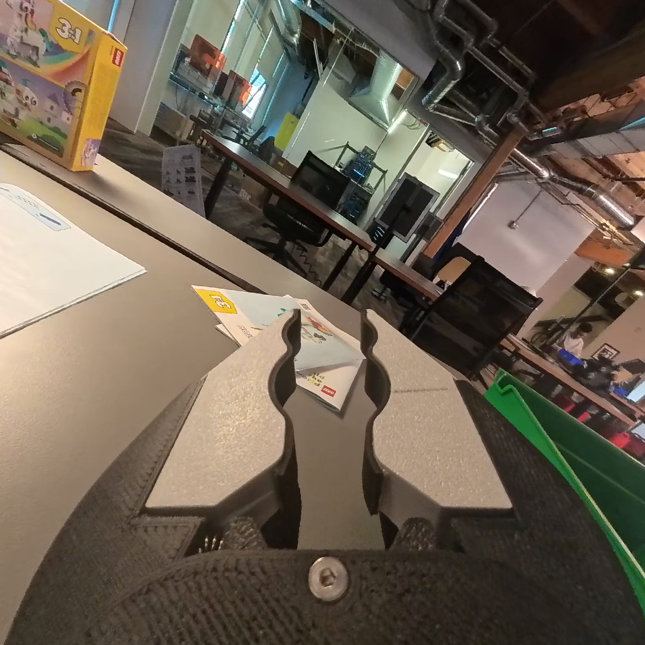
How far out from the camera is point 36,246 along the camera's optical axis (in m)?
0.25

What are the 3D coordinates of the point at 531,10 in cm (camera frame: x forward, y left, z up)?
(348.3, -206.0, 303.1)

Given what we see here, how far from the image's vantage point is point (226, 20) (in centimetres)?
526.7

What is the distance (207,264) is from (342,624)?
0.39 metres

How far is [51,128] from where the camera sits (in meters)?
0.39

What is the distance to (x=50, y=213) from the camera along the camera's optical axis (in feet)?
0.95

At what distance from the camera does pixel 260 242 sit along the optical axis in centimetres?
303.8

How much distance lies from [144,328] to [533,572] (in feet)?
0.82

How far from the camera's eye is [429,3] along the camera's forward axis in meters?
3.75

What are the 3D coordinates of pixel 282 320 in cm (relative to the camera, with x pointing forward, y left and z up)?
(12.3, 1.4, 0.0)

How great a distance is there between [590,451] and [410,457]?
0.29m

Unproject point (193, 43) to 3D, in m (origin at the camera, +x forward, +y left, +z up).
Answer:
(4.961, 1.746, 3.771)

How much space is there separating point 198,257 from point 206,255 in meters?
0.02

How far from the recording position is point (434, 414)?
0.08 metres

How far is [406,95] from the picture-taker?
4.97 m

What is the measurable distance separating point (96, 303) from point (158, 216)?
9.41 inches

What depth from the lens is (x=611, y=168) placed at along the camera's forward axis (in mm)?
4656
